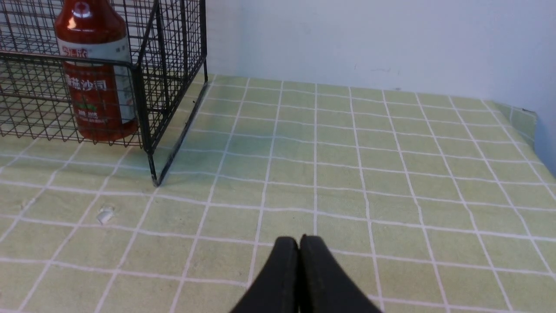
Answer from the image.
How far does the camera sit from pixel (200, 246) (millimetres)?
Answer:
The depth is 322 mm.
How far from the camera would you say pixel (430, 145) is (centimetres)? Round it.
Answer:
Pixel (430, 145) sits about 46 cm away.
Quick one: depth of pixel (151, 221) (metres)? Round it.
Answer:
Approximately 0.34 m.
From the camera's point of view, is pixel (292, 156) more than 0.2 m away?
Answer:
yes
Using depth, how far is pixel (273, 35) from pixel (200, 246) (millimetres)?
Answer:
That's roughly 329 mm.
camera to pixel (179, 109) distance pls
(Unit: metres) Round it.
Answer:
About 0.49 m from the camera.
